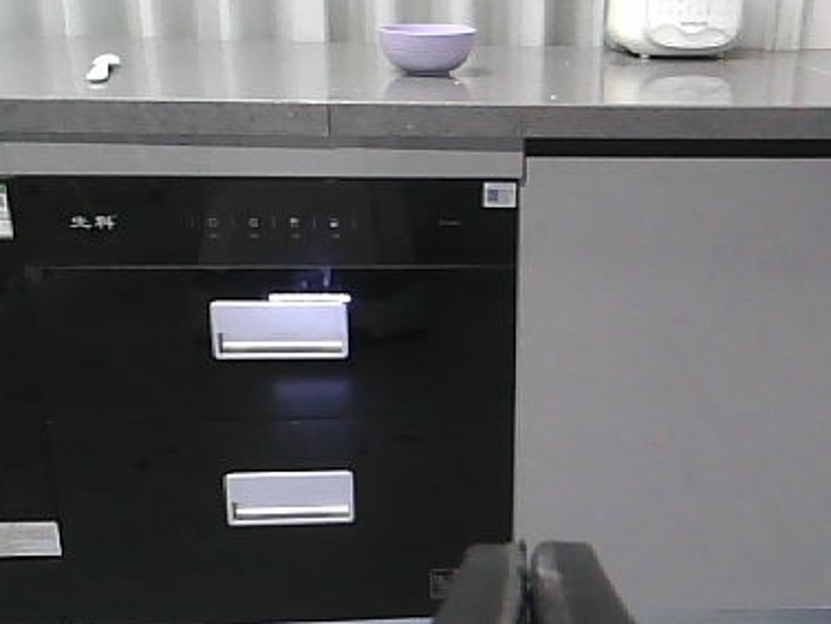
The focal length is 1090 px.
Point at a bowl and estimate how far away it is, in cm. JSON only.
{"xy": [417, 45], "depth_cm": 142.5}
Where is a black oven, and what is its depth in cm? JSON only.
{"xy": [188, 397], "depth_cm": 138.5}
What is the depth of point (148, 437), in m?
1.40
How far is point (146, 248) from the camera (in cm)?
130.7
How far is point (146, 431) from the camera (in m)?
1.40
